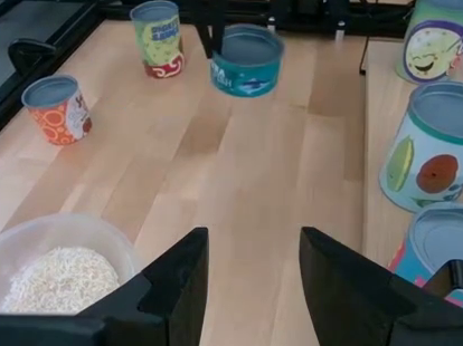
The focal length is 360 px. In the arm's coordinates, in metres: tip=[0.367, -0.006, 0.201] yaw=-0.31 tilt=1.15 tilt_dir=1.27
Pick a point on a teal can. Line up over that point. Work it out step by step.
Teal can: pixel (246, 59)
Where the gripper would land: below the image
Error right in the image ≈ 0.012 m
Error up in the image ≈ 0.238 m
Image right, in the arm's axes = (cos(yaw), sin(yaw)) = (cos(-0.31), sin(-0.31)) = (0.952, -0.305)
Image up, in the arm's axes = (-sin(yaw), cos(yaw)) = (0.305, 0.952)
Move = error right × image right + error up × image up = 0.012 × (0.952, -0.305) + 0.238 × (0.305, 0.952) = (0.084, 0.223) m
Target = tip + move = (0.367, -0.006) + (0.084, 0.223) = (0.451, 0.217) m
Length of the move = √(0.084² + 0.223²) = 0.238 m
Lined up before the move (within 0.02 m)? 0.238 ≥ 0.02, so no
